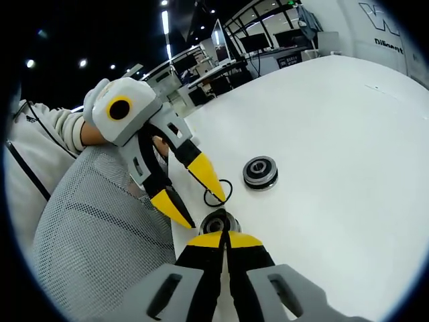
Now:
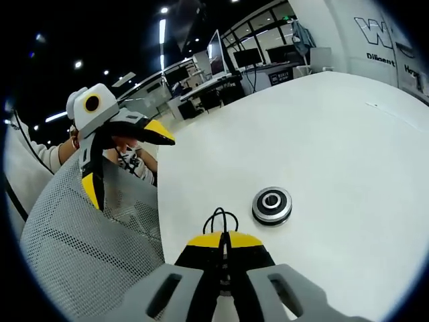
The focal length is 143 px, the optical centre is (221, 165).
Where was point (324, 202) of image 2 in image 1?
[308, 171]
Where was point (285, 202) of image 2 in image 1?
[270, 168]
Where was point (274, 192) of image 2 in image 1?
[261, 160]
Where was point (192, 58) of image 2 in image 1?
[199, 46]
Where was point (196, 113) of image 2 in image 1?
[206, 98]
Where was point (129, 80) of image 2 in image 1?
[137, 72]
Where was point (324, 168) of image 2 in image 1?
[313, 142]
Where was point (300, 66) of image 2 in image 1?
[308, 50]
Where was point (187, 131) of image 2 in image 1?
[196, 115]
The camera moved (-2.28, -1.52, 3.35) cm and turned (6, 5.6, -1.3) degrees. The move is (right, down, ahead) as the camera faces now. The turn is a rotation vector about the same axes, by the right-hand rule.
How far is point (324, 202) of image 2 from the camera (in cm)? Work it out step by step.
Same point in image 1: (308, 171)
Lens distortion: too large to triangulate
Estimated depth: about 12.3 cm
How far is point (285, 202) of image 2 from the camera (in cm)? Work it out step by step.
Same point in image 1: (270, 168)
Lens distortion: too large to triangulate
Estimated depth: about 12.7 cm
